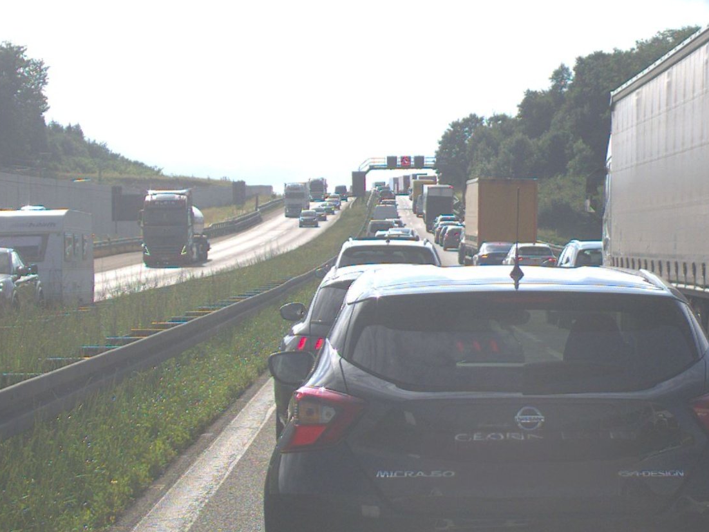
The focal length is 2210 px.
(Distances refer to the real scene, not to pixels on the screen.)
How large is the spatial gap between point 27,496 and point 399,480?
3540 millimetres

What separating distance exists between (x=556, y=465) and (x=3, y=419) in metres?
5.20

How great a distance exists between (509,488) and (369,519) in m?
0.46

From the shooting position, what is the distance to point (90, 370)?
48.7ft

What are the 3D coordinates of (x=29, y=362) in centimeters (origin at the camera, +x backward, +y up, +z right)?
(-1505, -66, -220)

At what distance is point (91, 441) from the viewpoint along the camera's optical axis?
12.7 meters

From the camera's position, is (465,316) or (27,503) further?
(27,503)

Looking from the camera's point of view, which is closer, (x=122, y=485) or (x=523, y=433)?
(x=523, y=433)

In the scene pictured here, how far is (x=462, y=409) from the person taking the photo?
7053 millimetres

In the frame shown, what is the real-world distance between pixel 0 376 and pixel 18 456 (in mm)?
1259

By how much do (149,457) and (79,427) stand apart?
130cm

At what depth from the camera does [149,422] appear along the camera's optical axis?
15382 millimetres

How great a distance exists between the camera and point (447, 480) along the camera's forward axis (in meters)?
7.04

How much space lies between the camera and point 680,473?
7040 millimetres

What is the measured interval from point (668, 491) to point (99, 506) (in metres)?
6.19

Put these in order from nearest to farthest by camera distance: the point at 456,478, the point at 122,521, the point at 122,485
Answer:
the point at 456,478
the point at 122,521
the point at 122,485

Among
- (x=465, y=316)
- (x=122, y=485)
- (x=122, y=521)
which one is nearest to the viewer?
(x=465, y=316)

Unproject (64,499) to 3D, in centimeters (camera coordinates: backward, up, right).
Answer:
(-1137, -119, -149)

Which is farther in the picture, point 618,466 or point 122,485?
point 122,485

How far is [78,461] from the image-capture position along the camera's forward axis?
11.7m

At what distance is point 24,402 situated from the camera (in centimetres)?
1225

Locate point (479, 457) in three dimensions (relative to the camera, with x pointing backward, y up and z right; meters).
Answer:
(-7.01, -0.60, 0.40)

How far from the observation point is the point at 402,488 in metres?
7.00
